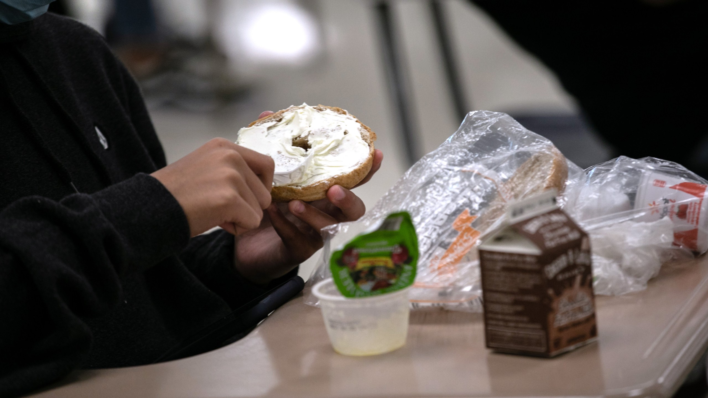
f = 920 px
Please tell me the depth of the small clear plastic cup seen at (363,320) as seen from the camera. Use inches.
The camera is 23.1in from the small clear plastic cup seen at (363,320).
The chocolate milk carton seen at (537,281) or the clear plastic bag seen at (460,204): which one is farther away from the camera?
The clear plastic bag.
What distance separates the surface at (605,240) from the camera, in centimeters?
65.7cm from the camera.
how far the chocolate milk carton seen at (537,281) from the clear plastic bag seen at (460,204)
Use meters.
Around 0.156m.
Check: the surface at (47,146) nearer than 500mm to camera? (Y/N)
N.
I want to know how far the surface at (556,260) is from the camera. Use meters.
Around 0.545m.
